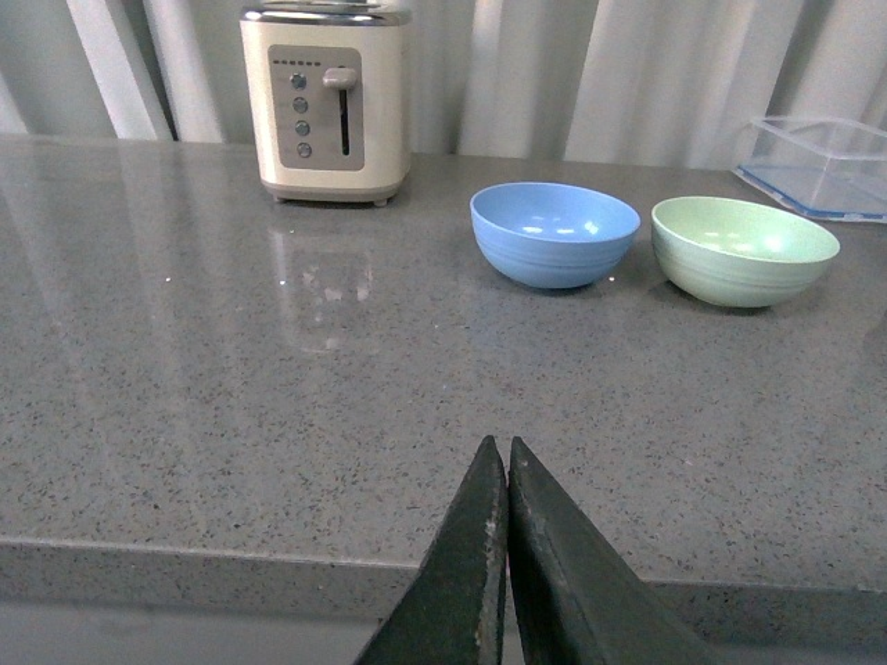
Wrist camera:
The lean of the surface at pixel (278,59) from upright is 1°.
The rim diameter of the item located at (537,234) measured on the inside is 12.7 cm.
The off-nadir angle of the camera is 59°.
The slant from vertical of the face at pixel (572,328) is 90°.
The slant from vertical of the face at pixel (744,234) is 36°.
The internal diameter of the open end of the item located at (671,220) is 12.5 cm.
